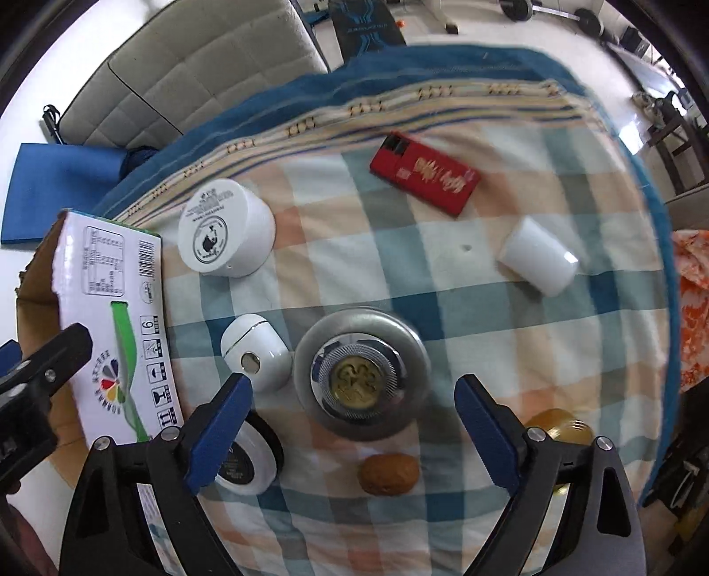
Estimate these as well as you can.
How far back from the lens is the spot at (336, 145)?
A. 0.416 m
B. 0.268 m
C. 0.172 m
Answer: C. 0.172 m
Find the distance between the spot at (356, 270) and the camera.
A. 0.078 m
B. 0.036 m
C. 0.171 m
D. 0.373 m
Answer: C. 0.171 m
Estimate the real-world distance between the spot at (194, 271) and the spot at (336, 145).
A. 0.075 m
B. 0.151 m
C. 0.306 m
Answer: B. 0.151 m
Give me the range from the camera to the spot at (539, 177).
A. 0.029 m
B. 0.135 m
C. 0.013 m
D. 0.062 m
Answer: B. 0.135 m
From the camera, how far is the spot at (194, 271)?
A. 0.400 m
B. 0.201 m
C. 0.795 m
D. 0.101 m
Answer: B. 0.201 m
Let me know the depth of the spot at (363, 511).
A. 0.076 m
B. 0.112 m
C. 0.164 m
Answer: C. 0.164 m
